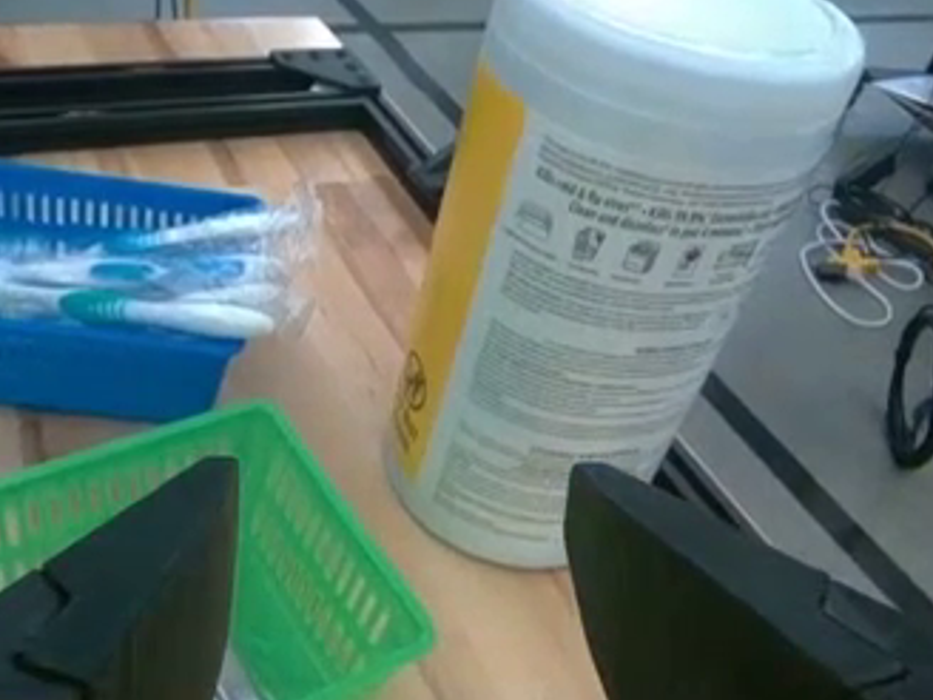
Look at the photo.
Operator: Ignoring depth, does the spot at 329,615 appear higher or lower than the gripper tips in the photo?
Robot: lower
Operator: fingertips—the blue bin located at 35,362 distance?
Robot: 11.3 inches
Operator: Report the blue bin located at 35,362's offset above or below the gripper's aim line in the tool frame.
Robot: down 3.3 inches
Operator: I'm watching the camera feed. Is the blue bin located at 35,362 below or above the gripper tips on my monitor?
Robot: above
